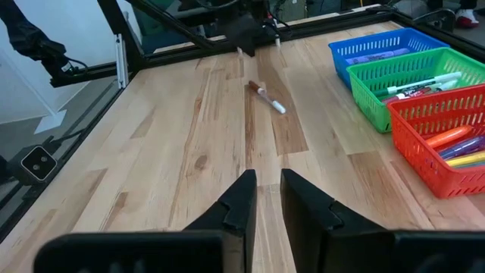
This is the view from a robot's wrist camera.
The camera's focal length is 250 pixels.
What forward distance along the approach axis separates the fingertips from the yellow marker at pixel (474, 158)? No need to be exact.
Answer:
about 14 centimeters
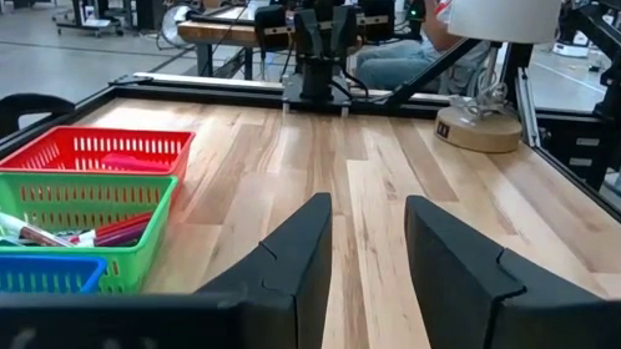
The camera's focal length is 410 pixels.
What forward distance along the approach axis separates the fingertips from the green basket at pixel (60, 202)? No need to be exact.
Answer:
about 22 centimeters
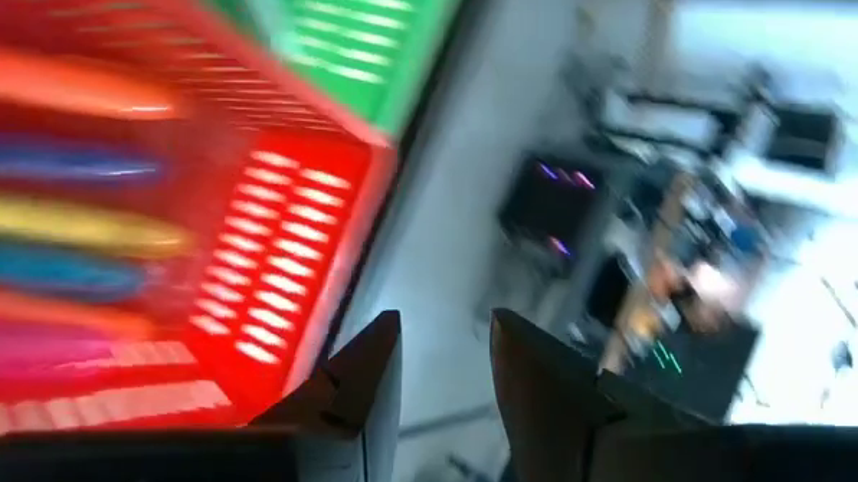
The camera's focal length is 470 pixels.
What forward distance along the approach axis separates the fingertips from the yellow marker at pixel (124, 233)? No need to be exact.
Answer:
about 4 centimeters
